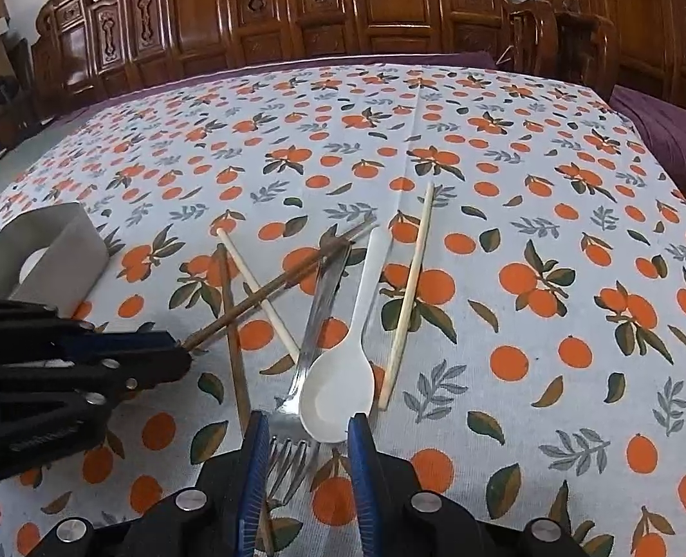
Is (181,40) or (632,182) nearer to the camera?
(632,182)

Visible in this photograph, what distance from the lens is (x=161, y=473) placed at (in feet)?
0.519

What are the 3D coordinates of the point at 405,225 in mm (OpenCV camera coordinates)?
(44, -37, 272)

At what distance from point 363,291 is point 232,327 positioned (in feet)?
0.256

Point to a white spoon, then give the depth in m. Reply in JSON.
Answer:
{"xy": [336, 392], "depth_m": 0.180}

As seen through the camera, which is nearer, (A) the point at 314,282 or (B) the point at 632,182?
(A) the point at 314,282

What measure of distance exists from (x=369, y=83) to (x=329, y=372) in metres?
0.473

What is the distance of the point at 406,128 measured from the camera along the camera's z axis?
39.4 cm

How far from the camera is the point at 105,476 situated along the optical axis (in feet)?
0.512

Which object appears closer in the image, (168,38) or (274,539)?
(274,539)

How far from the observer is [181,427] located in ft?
0.577

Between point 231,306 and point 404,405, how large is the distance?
0.387 ft

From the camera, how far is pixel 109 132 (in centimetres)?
57.9

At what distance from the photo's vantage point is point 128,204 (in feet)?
1.163

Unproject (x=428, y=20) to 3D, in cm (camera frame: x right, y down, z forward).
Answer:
(28.1, -81.1, 102.6)

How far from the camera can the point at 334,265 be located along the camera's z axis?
0.814ft

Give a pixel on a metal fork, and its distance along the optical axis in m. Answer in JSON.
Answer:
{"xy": [303, 371], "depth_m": 0.194}

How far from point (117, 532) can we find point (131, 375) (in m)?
0.104

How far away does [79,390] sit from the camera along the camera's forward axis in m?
0.118
